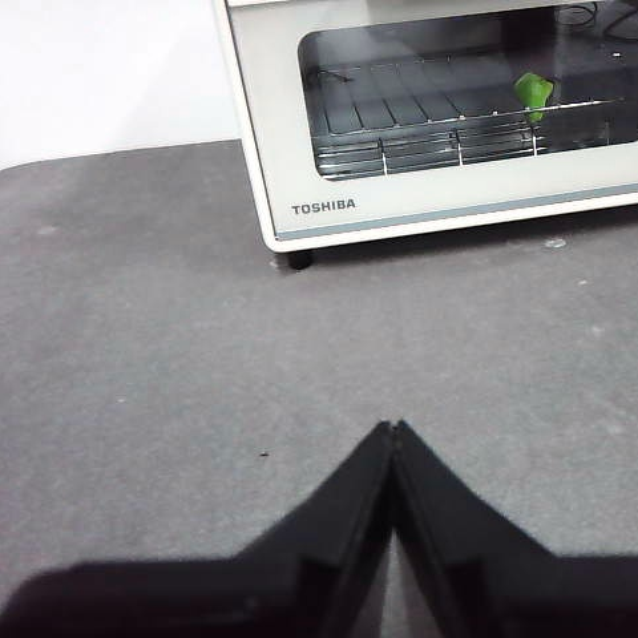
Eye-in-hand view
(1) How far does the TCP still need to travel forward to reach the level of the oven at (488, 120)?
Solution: 31.3 cm
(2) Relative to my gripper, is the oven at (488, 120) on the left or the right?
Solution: right
